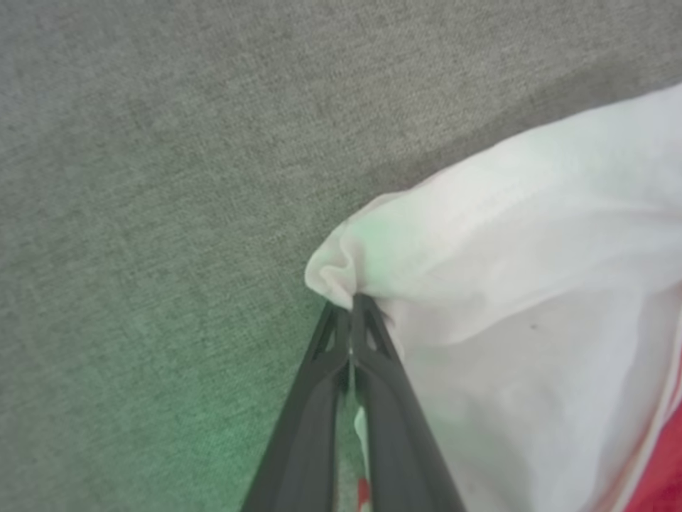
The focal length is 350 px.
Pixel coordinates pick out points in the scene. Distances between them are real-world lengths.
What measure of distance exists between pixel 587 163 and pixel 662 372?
7.1 centimetres

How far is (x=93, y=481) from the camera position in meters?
0.092

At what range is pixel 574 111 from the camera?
0.096 meters

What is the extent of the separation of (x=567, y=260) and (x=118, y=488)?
0.141m

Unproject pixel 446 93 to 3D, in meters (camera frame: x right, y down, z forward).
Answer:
(0.028, -0.043, 0.092)

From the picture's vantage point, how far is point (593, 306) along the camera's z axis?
0.097 meters

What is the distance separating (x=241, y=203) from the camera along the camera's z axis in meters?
0.092

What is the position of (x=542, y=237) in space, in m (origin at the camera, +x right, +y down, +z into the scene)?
(0.056, -0.005, 0.094)

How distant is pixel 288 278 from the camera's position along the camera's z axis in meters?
0.094

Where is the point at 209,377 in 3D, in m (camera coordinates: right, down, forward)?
(-0.036, 0.033, 0.094)

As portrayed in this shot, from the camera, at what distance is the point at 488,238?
0.092 meters

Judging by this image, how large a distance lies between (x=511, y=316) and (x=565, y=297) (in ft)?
0.056

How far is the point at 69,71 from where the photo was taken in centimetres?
8.4

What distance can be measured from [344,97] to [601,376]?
0.361 ft

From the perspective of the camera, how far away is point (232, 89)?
89mm

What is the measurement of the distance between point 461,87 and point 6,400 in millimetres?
145

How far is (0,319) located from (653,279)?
0.179m

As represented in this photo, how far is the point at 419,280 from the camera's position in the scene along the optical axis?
0.301 feet
